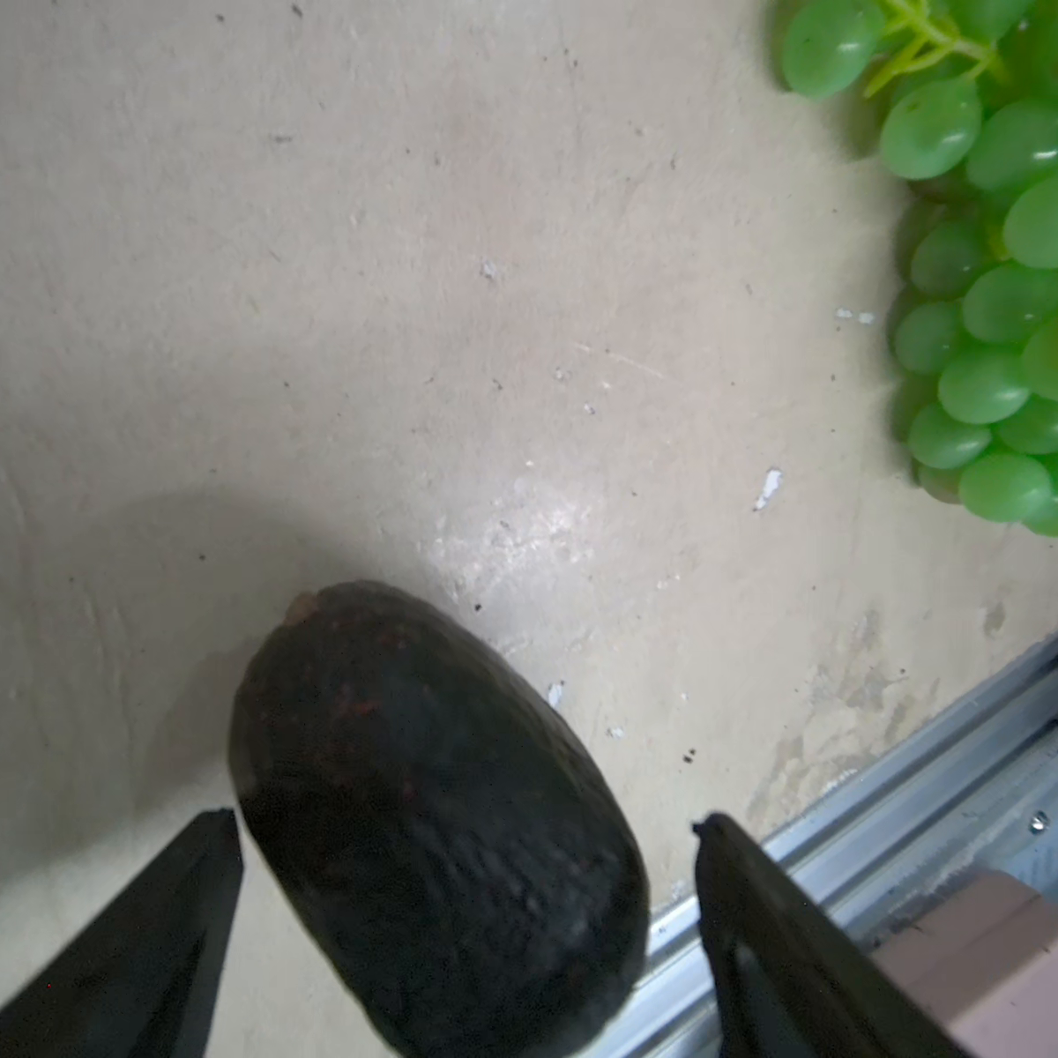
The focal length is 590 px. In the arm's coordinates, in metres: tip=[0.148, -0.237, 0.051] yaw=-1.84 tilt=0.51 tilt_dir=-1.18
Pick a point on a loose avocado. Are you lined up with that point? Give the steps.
Loose avocado: at (437, 824)
Going straight down, the gripper lands at: (471, 848)
Error right in the image ≈ -0.009 m
Error up in the image ≈ 0.013 m
Image right, in the arm's axes = (cos(yaw), sin(yaw)) = (cos(-1.84), sin(-1.84)) = (-0.266, -0.964)
Image up, in the arm's axes = (-sin(yaw), cos(yaw)) = (0.964, -0.266)
Move = error right × image right + error up × image up = -0.009 × (-0.266, -0.964) + 0.013 × (0.964, -0.266) = (0.015, 0.005) m
New position = tip + move = (0.148, -0.237) + (0.015, 0.005) = (0.163, -0.232) m
Distance to move = √(0.015² + 0.005²) = 0.016 m
Lined up (within 0.02 m)? 0.016 < 0.02, so yes
